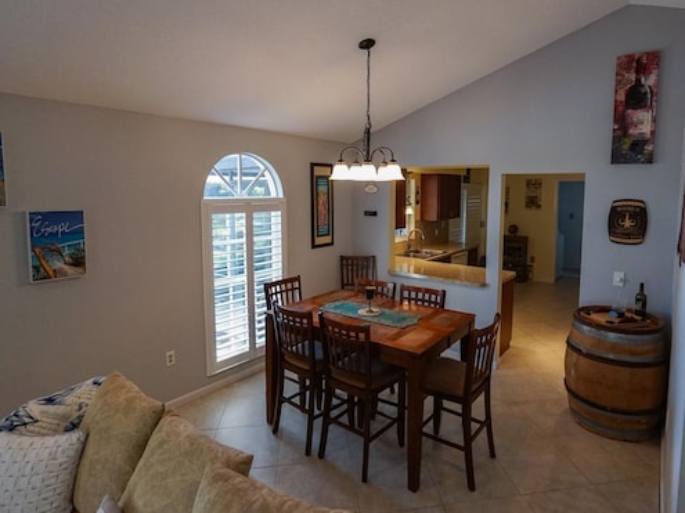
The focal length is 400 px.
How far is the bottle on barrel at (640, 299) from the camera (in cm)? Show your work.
Edge pixels: (641, 281), (641, 316)
Real size: about 29.1 cm
Size in the image = 316 - 281 = 35 px
Distance = focal length * real size / size in the image = 400 * 29.1 / 35 = 332.6 cm
